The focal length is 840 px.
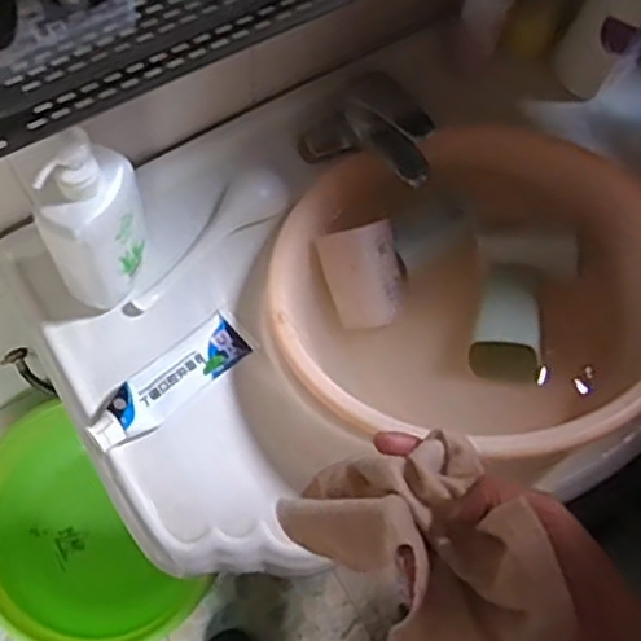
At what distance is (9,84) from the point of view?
55.5cm

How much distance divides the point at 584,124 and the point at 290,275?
0.368 meters

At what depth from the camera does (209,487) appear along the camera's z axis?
0.757 meters

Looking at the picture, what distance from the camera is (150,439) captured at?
75.7cm

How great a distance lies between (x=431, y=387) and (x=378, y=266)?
130 mm

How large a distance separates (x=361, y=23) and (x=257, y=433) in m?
0.444

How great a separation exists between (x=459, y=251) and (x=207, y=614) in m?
0.892

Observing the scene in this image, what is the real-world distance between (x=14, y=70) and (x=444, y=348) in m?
0.475

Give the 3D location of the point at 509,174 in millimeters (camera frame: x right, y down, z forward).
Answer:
(198, -155, 904)

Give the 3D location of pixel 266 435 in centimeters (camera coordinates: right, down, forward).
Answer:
(-5.3, 11.0, 81.0)

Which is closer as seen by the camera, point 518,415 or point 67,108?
point 67,108

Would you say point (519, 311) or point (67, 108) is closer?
point (67, 108)

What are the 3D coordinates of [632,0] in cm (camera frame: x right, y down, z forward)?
(28.3, -29.2, 78.5)

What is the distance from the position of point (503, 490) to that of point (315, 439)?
367mm

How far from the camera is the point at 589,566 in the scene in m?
0.455

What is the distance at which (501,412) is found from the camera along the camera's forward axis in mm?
815

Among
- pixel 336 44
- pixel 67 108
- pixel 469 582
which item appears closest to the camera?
pixel 469 582

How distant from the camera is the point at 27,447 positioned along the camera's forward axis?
1267 mm

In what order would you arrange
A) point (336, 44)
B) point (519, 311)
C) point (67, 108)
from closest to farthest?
1. point (67, 108)
2. point (519, 311)
3. point (336, 44)

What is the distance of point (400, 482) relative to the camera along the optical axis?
0.483m

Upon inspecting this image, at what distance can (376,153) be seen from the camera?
2.790 ft

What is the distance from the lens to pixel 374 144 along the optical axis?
847mm
